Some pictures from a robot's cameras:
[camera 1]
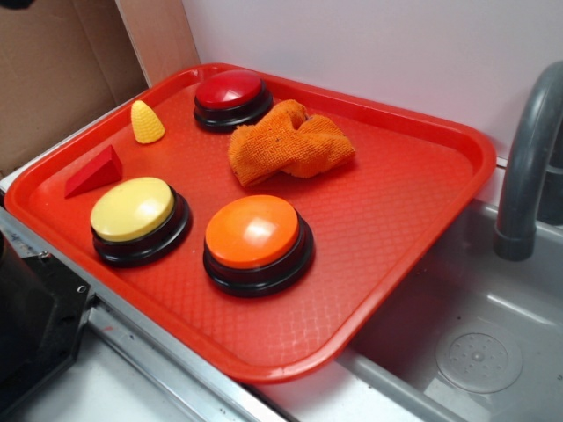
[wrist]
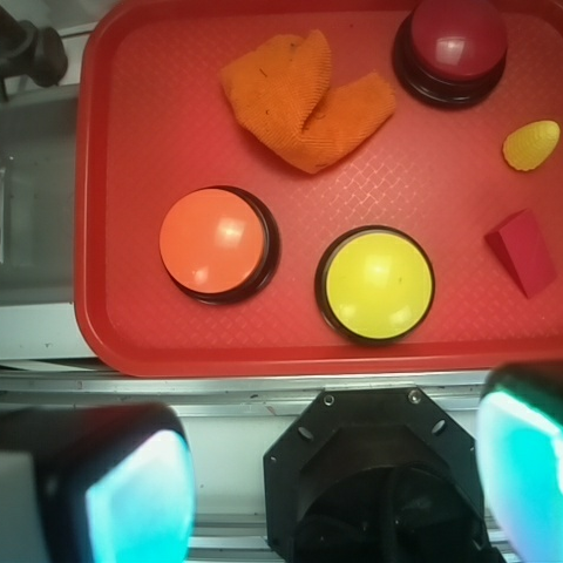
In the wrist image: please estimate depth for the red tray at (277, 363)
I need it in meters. 0.270 metres or so.
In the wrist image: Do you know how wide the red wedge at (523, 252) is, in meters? Best guess: 0.035 metres.
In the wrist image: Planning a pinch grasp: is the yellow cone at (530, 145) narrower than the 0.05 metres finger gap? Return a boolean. True
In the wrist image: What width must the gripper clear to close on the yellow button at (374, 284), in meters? That'd be about 0.078 metres.
